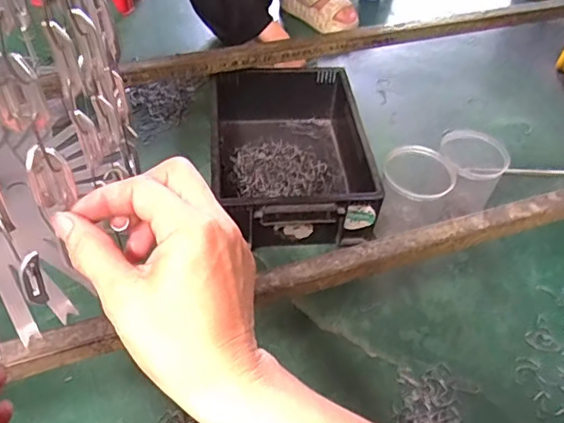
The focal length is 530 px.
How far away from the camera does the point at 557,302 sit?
0.784 meters

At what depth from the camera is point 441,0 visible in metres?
1.697

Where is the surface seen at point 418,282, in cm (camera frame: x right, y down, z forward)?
(20.8, 10.8, 79.9)

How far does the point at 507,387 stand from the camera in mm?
687

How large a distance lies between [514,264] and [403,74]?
530mm

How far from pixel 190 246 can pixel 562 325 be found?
706 millimetres

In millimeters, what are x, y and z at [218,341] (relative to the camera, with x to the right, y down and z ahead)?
(-28, 57, 230)

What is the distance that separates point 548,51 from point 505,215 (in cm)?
72.6

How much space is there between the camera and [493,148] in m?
0.820

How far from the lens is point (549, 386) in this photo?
2.275 ft

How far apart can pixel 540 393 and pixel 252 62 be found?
26.52 inches

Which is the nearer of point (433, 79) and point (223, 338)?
point (223, 338)

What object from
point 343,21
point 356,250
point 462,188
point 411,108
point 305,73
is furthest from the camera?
point 343,21

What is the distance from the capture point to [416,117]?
1113mm

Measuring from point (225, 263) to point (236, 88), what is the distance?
2.597 ft

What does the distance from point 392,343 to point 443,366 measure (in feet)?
0.236

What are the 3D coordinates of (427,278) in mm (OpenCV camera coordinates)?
(223, 103, 804)

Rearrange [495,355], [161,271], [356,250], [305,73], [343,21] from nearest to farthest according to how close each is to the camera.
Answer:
[161,271]
[356,250]
[495,355]
[305,73]
[343,21]

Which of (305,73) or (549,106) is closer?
(305,73)

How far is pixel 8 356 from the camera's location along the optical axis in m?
0.509

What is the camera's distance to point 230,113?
1001 millimetres

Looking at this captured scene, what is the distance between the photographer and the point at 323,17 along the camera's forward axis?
1.268 metres

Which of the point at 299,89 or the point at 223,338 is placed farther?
the point at 299,89
